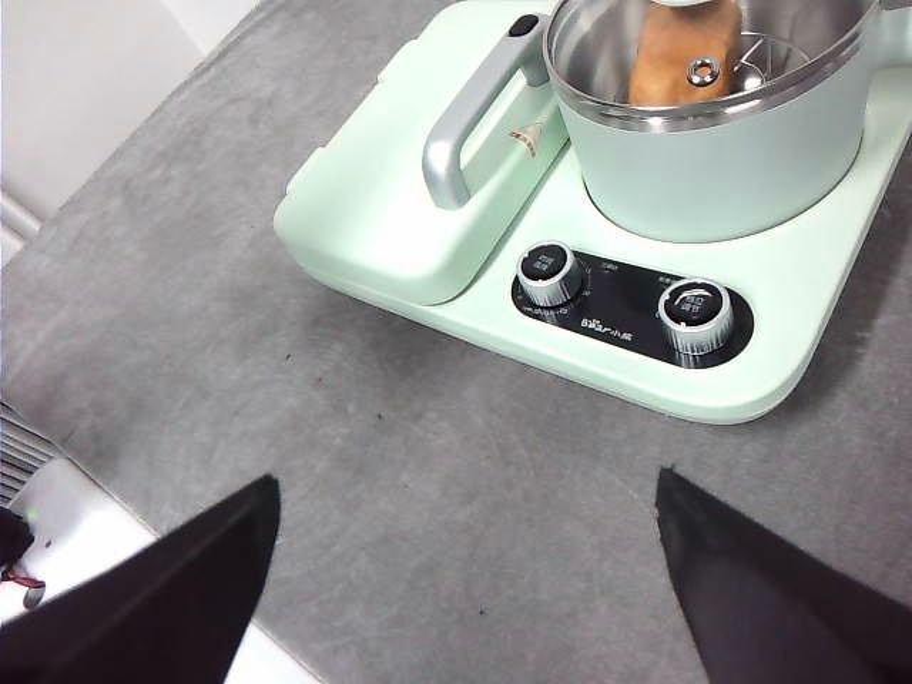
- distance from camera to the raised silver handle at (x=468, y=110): 376 millimetres
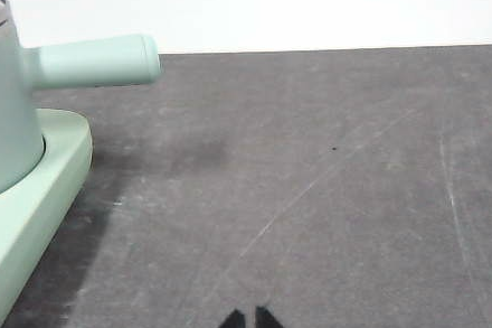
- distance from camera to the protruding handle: 316 millimetres
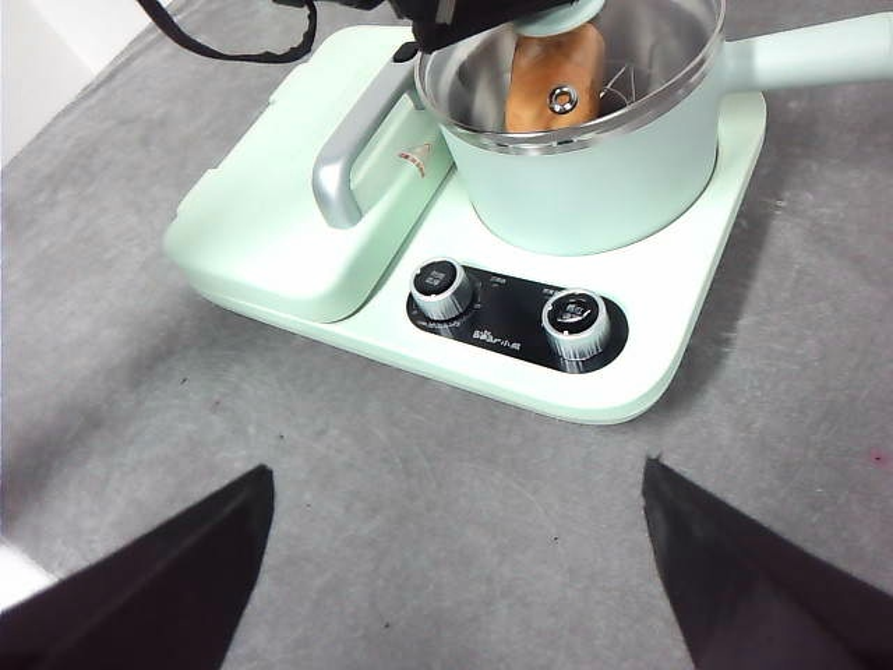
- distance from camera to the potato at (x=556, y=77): 325 millimetres
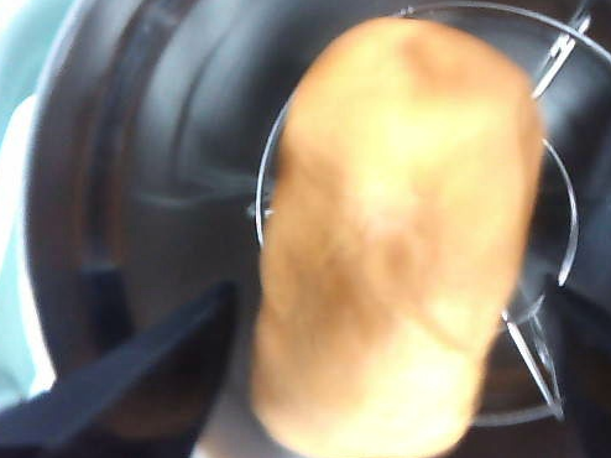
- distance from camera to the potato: 96 millimetres
